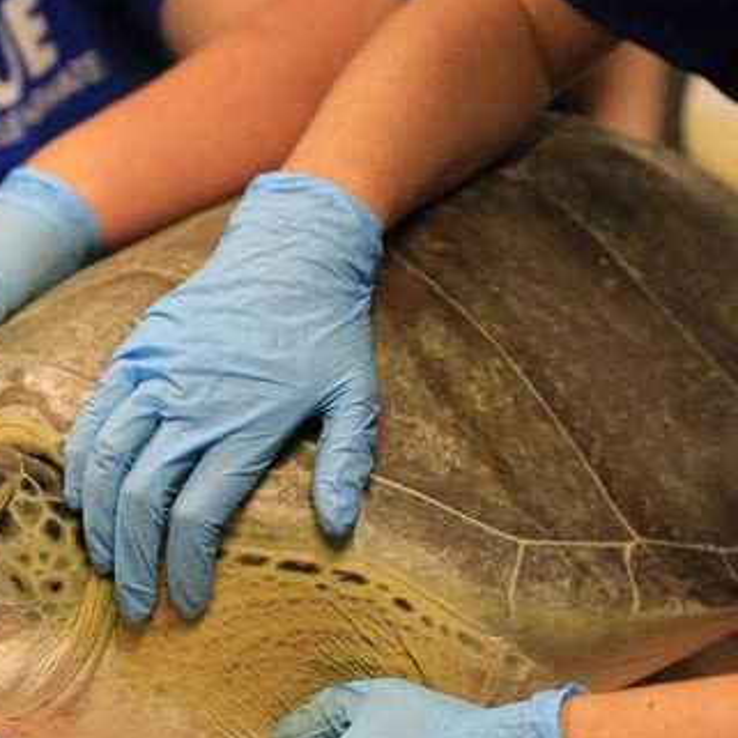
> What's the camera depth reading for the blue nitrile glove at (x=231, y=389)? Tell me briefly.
Roughly 981 millimetres from the viewpoint.
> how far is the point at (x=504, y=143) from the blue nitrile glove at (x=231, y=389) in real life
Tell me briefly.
237 millimetres
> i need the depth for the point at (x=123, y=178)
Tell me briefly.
That's 1137 millimetres.
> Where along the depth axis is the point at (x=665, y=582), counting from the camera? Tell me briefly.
I'd estimate 1013 millimetres.
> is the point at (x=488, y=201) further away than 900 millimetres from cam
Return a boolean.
true
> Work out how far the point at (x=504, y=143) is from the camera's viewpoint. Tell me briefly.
Close to 1141 millimetres.
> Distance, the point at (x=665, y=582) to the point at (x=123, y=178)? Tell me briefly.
I get 318 millimetres.
